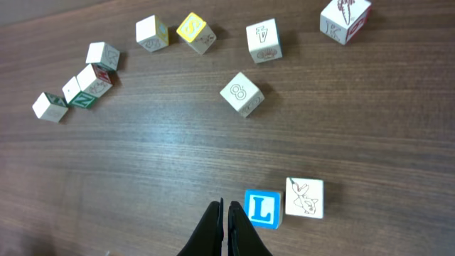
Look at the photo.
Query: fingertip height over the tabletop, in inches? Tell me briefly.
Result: The drop is 5.7 in.
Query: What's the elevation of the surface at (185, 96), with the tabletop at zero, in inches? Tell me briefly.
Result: It's 0.0 in up.
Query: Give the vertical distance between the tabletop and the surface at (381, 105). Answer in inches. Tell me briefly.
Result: Its height is 0.0 in.
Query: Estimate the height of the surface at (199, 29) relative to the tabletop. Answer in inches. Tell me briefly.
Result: Its height is 1.2 in.
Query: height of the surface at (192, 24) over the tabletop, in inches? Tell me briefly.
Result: Its height is 1.3 in.
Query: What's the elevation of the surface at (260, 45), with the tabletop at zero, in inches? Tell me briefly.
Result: Its height is 1.2 in.
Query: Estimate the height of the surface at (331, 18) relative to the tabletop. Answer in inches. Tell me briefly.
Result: Its height is 1.2 in.
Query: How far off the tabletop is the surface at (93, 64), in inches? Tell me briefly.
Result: It's 1.0 in up.
